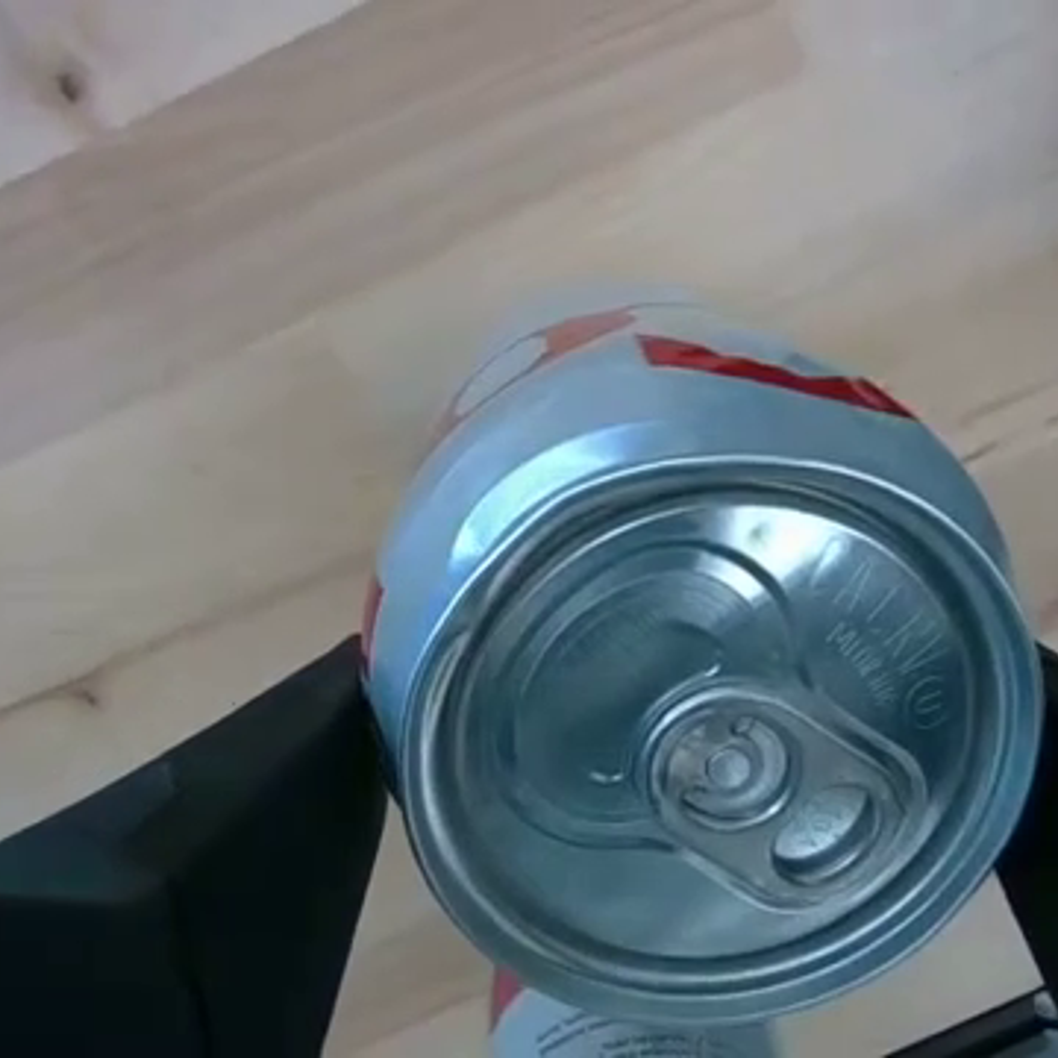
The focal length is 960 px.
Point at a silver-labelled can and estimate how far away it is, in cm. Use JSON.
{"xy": [706, 689], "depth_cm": 8.2}
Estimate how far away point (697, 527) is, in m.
0.079
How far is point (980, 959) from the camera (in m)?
0.238
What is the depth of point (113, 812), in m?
0.067
